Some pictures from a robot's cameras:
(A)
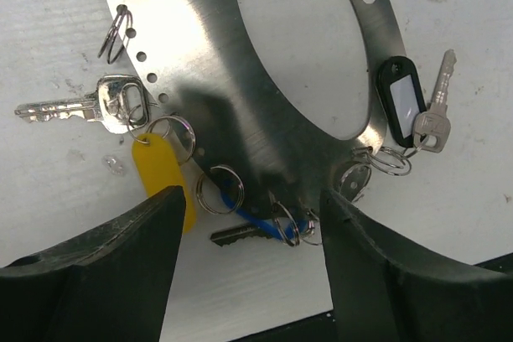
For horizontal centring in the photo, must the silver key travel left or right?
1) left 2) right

2) right

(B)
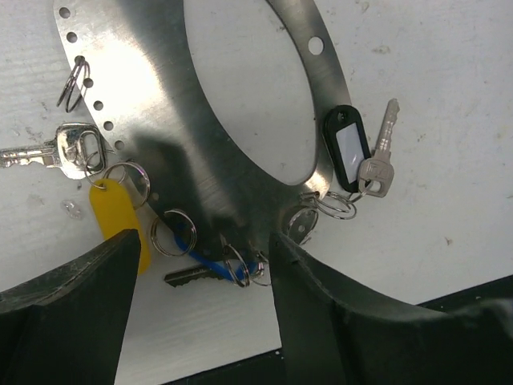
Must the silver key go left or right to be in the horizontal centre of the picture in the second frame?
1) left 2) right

2) right

